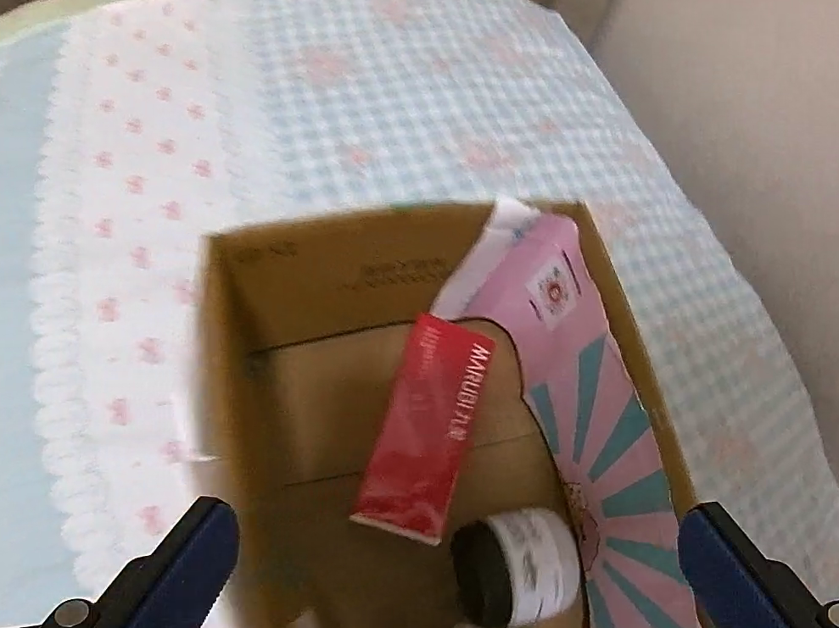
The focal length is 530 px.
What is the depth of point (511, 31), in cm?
47.0
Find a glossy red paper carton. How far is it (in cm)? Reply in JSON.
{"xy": [430, 423], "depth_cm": 24.8}
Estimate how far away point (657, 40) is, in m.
0.577
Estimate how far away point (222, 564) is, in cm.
9.5
